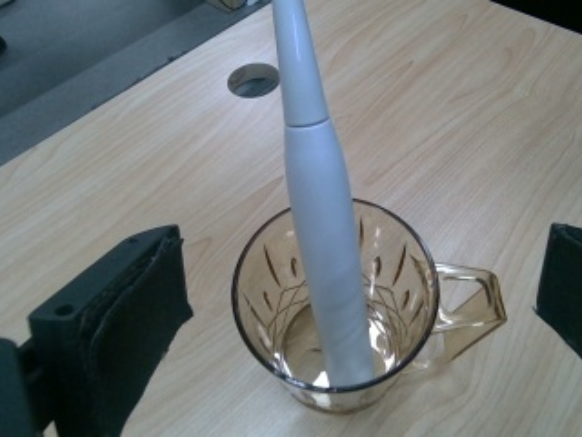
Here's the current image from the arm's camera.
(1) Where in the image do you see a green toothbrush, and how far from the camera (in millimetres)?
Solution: I can't answer that: there isn't a green toothbrush in the photo.
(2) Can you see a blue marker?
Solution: Nope
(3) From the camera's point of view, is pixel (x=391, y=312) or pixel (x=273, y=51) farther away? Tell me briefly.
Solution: pixel (x=273, y=51)
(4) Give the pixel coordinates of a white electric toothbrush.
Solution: (x=319, y=192)
